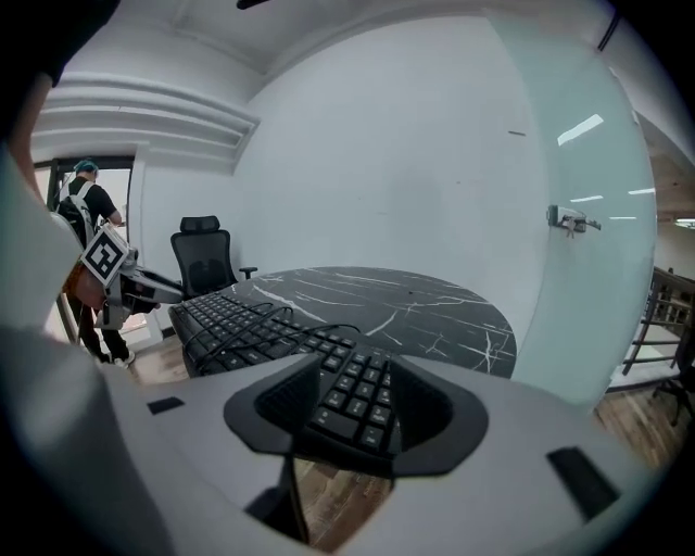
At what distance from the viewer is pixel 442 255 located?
0.667 meters

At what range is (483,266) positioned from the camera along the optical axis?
0.584 metres

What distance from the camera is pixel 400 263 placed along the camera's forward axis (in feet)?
2.523

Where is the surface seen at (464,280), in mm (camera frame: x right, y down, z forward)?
(496, 23, 634)

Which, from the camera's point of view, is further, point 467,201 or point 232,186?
point 232,186

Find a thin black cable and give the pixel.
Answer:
(261, 316)

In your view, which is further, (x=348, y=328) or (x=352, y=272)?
(x=352, y=272)

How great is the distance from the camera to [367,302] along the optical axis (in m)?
0.388

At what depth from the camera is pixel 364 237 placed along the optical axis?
2.752 ft

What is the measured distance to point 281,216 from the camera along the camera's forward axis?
112.2 centimetres

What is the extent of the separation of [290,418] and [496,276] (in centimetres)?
81.8

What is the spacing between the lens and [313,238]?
1.004m

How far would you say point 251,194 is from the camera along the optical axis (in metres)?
1.292

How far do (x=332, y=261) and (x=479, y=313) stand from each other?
776mm

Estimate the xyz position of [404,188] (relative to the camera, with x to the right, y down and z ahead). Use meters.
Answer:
(0.252, -0.408, 0.696)

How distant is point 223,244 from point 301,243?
2.914 feet

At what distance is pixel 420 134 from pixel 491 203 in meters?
0.454

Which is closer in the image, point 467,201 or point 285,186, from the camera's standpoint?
point 467,201
